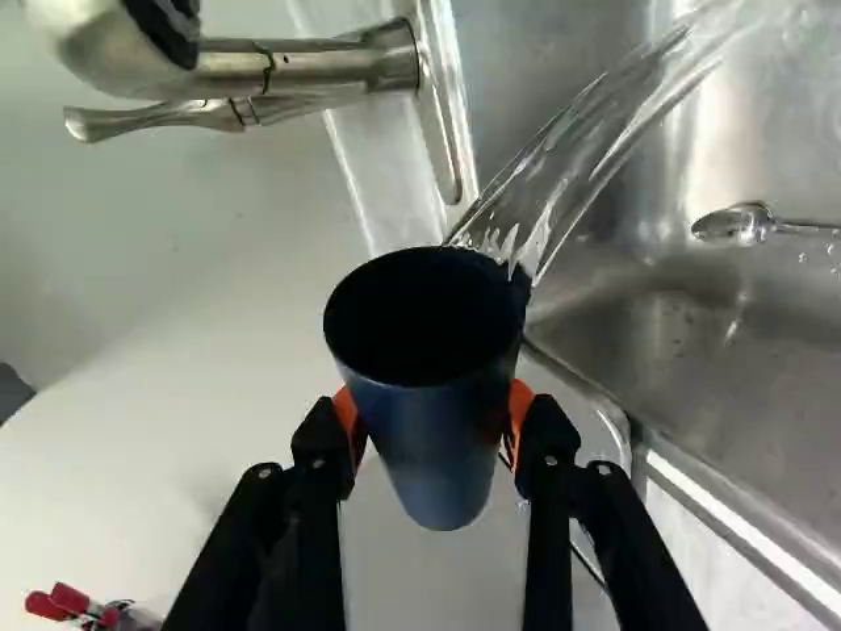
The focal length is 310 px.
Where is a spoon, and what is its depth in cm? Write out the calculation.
Position in the image: (736, 225)
Endpoints: (766, 205), (766, 242)
Apparent span = 242 - 205 = 37 px
Real span ≈ 3.2 cm
Depth = focal length * real span / apparent span = 310 * 3.2 / 37 = 26.8 cm
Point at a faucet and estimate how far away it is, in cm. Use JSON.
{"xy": [316, 66], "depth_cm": 22.1}
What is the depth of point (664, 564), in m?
0.09
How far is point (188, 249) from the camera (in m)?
0.36
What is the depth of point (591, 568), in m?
0.32
